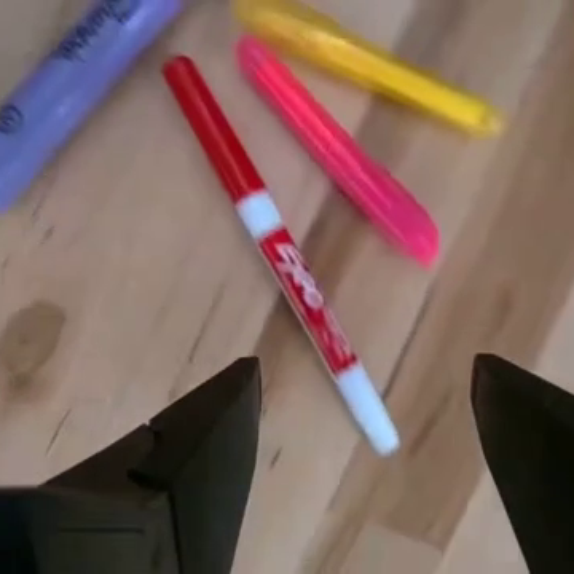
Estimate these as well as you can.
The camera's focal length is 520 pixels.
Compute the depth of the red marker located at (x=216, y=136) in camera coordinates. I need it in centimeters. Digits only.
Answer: 15.6
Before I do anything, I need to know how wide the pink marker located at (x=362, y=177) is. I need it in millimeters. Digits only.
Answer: 12
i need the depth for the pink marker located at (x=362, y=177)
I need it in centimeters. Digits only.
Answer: 15.9
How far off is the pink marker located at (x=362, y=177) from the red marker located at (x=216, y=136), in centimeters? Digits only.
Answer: 4.6
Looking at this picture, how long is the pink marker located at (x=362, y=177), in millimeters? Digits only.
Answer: 88
